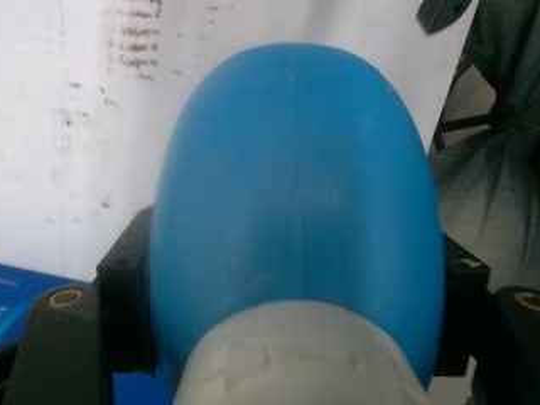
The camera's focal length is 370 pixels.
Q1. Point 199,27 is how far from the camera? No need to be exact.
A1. about 11 in

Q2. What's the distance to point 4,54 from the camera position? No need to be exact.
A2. about 11 in

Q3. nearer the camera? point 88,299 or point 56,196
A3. point 88,299

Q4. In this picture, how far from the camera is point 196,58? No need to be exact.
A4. about 11 in

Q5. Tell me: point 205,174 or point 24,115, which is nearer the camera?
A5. point 205,174

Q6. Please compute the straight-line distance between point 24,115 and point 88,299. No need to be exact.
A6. about 12 in

